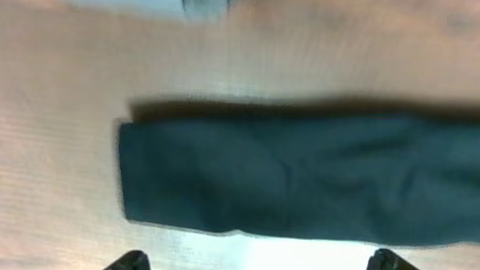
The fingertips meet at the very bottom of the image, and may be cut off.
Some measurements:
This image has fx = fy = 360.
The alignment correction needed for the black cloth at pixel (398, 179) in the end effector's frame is 9 centimeters to the right and 5 centimeters down.
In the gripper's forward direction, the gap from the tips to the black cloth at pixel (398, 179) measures 13 centimeters.
